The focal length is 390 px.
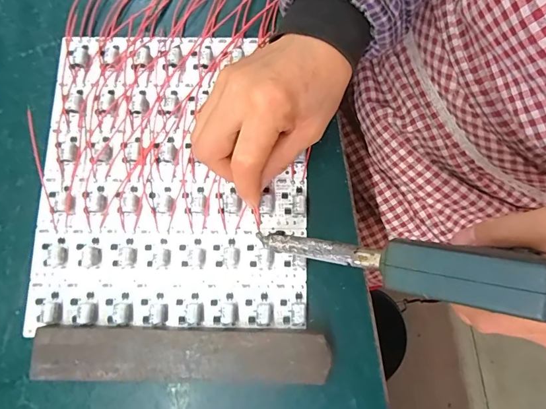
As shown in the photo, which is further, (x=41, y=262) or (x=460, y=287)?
(x=41, y=262)

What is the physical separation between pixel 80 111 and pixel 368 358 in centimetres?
29.1

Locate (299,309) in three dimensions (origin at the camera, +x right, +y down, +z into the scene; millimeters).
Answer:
(19, 75, 273)

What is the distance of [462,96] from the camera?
0.310 metres

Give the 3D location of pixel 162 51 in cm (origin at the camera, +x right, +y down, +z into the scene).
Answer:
(-9.0, -12.5, 32.5)

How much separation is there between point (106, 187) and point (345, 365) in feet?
0.734

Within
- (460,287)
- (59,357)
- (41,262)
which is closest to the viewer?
(460,287)

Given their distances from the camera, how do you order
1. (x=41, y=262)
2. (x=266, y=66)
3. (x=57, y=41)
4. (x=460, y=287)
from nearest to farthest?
1. (x=460, y=287)
2. (x=266, y=66)
3. (x=41, y=262)
4. (x=57, y=41)

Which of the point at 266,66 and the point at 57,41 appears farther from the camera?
the point at 57,41

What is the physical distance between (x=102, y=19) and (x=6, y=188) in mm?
158

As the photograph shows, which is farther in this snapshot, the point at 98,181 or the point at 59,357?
the point at 98,181

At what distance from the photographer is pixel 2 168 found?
323mm

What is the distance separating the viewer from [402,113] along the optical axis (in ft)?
1.179

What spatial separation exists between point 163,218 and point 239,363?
0.395 ft

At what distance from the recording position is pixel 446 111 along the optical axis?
336 millimetres

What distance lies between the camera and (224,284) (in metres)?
0.290

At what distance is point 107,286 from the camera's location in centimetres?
29.5

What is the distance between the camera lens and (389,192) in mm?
386

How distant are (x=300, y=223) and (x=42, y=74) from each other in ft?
0.812

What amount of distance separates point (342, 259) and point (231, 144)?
3.98 inches

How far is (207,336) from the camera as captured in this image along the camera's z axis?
0.885ft

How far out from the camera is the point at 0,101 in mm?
335

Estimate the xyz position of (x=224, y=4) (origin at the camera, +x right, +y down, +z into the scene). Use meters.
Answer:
(-0.040, -0.169, 0.330)
